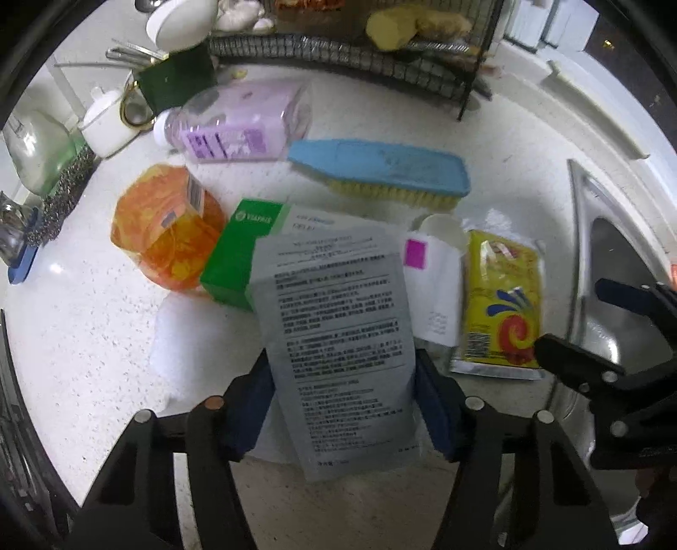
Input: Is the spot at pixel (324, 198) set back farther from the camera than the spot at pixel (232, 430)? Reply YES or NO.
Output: YES
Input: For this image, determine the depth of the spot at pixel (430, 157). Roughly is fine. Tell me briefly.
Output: Roughly 14 centimetres from the viewpoint.
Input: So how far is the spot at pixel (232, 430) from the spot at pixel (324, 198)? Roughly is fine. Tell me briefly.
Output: Looks like 14 centimetres.
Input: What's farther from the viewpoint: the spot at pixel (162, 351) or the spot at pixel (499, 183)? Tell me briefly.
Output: Looks like the spot at pixel (499, 183).
